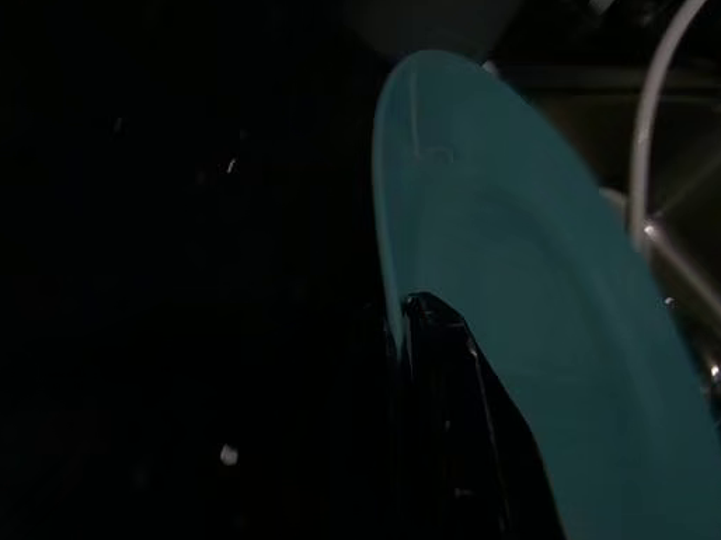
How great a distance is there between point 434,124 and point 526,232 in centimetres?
6.1

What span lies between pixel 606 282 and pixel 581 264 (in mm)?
12

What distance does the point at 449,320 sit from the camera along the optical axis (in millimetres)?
89

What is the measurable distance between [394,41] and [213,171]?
184 mm

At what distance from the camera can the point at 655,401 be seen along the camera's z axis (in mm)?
206

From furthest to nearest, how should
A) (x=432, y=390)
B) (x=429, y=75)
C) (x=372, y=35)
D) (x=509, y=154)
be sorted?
1. (x=372, y=35)
2. (x=509, y=154)
3. (x=429, y=75)
4. (x=432, y=390)

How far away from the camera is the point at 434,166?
0.575 feet

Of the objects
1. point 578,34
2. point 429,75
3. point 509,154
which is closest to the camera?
point 429,75

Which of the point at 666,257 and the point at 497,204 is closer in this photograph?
the point at 497,204

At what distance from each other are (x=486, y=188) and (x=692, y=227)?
571 millimetres

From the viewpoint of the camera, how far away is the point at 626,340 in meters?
0.212

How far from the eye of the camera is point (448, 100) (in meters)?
0.170

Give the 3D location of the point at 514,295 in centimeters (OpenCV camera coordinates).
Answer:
(5.2, 0.8, 19.3)

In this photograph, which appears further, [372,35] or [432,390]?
[372,35]

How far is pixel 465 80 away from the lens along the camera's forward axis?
0.172 metres

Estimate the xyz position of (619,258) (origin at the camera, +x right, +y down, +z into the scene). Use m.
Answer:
(0.100, -0.005, 0.220)

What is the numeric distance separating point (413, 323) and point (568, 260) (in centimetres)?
14.6

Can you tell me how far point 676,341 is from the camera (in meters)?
0.215

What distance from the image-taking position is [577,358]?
20.0cm

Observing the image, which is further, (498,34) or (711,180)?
(711,180)

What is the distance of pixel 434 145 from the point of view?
0.173 m

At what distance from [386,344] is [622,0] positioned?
63.4 centimetres

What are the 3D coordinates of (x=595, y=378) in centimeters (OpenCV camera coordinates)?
(8.2, 3.8, 20.1)
